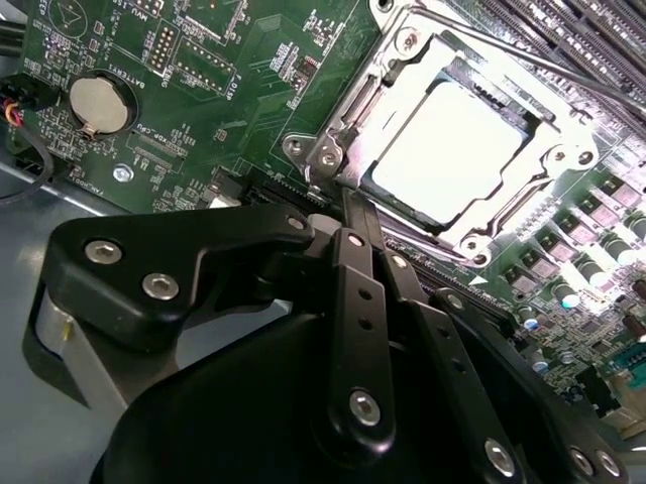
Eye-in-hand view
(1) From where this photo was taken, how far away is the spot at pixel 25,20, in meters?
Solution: ~0.143 meters
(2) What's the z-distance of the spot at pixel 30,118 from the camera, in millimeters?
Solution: ~149 millimeters
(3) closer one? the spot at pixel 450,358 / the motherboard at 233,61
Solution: the spot at pixel 450,358
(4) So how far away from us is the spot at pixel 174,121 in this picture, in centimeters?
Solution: ~14.8 centimeters
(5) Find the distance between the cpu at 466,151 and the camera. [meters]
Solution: ~0.142 meters
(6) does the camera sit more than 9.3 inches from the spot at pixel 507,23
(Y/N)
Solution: N
